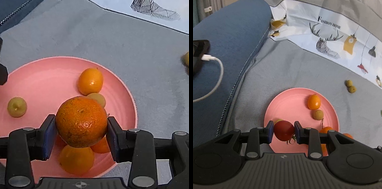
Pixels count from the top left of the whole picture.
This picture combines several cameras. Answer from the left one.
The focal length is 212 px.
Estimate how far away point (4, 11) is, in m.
0.388
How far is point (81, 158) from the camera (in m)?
0.210
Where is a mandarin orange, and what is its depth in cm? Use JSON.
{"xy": [80, 121], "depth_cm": 12.4}
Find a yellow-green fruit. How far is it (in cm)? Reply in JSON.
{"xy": [16, 107], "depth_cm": 26.6}
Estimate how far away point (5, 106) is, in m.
0.278
